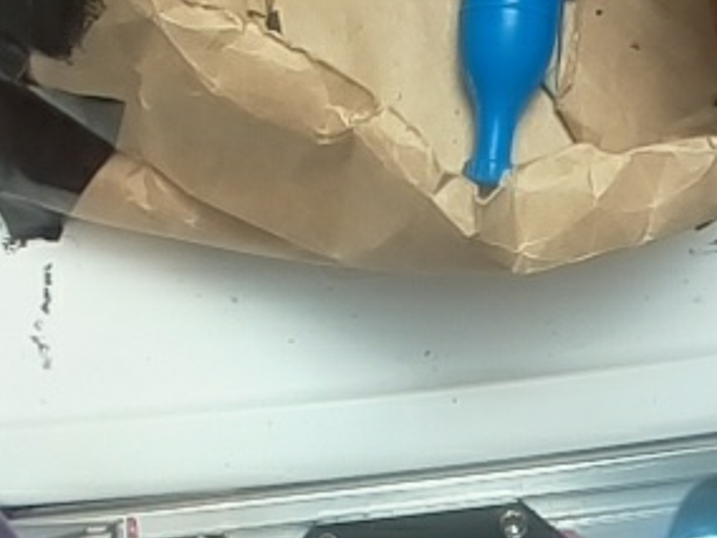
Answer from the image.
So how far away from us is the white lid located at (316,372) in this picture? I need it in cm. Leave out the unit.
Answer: 28.9
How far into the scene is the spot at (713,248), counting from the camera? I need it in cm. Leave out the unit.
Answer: 29.4
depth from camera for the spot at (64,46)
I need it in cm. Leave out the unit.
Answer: 19.7
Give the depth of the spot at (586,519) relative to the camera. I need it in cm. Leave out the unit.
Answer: 28.8
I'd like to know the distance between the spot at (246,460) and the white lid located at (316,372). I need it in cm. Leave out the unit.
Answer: 3.9
